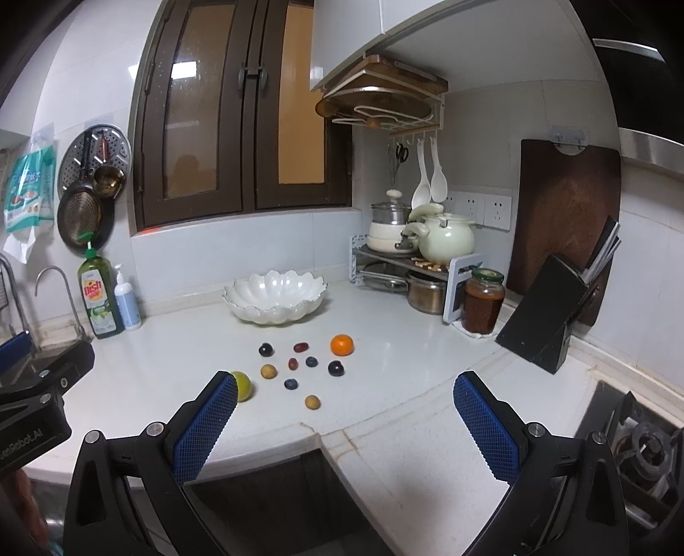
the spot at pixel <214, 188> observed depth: 726 millimetres
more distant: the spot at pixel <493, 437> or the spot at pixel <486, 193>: the spot at pixel <486, 193>
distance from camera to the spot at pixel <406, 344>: 557 millimetres
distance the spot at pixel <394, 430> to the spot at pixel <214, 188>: 823 millimetres
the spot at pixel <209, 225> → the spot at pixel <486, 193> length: 800 millimetres
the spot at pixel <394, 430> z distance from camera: 337 millimetres
